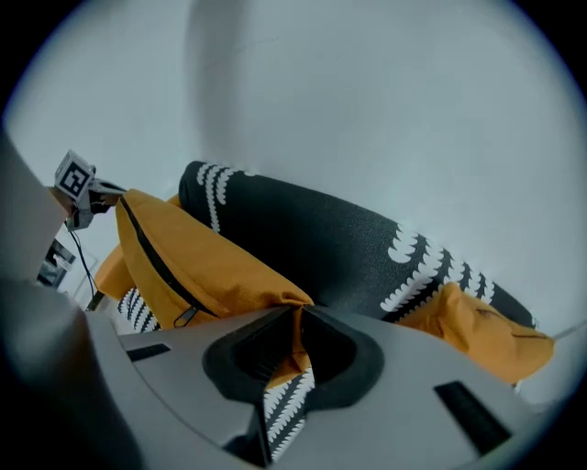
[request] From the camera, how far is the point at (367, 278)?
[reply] 26.1 centimetres
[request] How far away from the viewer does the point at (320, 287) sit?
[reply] 33.7 centimetres
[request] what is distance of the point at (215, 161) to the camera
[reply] 38.3 centimetres
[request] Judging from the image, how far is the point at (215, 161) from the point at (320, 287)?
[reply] 49.8 centimetres
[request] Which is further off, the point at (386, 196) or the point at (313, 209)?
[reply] the point at (313, 209)
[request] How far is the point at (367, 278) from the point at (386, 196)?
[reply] 16.4 centimetres
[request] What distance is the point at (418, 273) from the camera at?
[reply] 20.5 centimetres
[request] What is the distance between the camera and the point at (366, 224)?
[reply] 23.8 centimetres
